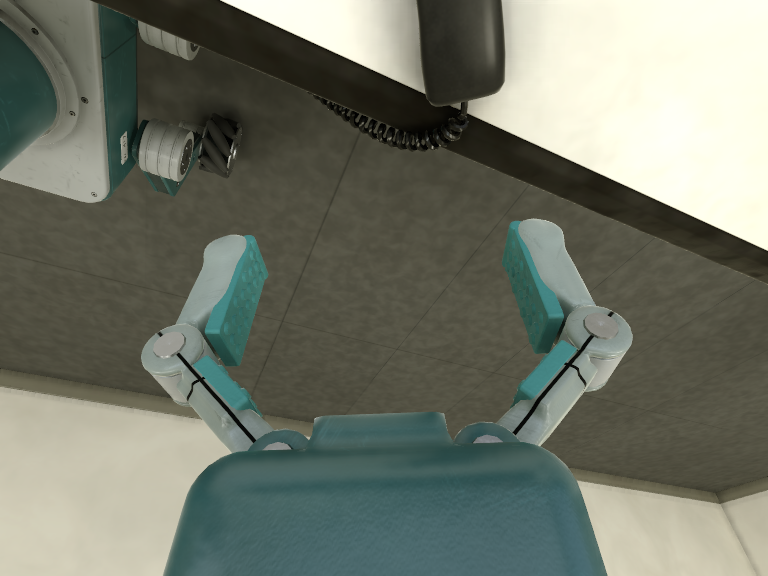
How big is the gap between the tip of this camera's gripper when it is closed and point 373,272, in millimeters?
1317

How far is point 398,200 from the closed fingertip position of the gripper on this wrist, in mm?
1123

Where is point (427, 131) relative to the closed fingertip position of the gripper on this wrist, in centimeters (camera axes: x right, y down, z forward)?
(3.1, -9.7, 16.6)

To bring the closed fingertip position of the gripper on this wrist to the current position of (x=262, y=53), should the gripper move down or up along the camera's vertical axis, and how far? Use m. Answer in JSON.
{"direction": "up", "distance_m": 0.132}

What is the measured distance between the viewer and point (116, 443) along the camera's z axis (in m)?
1.878

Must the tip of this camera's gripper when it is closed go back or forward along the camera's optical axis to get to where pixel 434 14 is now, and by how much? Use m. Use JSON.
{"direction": "forward", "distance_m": 0.085}

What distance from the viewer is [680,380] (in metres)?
1.994

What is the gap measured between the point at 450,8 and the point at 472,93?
48mm

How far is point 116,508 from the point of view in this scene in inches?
68.20

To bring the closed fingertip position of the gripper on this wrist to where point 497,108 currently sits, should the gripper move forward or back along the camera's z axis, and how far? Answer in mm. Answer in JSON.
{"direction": "forward", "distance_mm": 154}

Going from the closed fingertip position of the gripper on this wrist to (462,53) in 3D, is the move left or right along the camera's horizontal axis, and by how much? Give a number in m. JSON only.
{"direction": "right", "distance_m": 0.042}

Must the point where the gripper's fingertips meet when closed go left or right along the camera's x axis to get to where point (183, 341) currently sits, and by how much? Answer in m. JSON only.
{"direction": "left", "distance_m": 0.043}

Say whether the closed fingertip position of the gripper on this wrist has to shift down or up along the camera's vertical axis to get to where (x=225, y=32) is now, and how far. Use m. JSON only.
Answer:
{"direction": "up", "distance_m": 0.138}

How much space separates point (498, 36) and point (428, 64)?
38mm

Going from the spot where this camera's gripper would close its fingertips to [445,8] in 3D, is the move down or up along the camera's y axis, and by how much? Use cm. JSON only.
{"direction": "up", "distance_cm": 12.5}

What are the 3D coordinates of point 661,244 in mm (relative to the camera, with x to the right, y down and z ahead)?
(908, -142, 1349)

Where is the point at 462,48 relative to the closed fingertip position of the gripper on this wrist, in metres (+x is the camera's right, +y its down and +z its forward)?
(0.042, -0.114, 0.098)

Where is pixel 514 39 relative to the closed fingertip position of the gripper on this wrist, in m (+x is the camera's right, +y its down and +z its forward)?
(0.078, -0.135, 0.124)

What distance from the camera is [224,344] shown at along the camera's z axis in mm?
96

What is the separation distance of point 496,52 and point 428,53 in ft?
0.119
